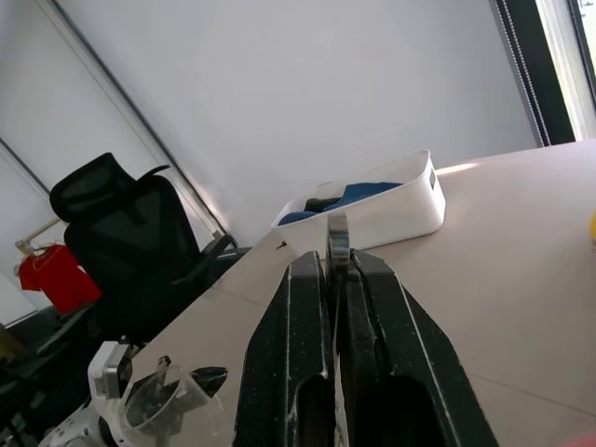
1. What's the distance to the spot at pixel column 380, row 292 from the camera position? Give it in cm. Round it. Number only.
7
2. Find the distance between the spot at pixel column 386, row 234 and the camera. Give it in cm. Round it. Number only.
50
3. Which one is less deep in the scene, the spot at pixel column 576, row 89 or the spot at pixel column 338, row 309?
spot at pixel column 338, row 309
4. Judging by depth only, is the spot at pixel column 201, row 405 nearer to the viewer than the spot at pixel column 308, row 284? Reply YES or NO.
NO.
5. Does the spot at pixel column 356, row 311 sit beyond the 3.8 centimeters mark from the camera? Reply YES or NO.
YES.
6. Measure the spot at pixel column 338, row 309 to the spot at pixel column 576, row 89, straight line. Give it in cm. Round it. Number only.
74
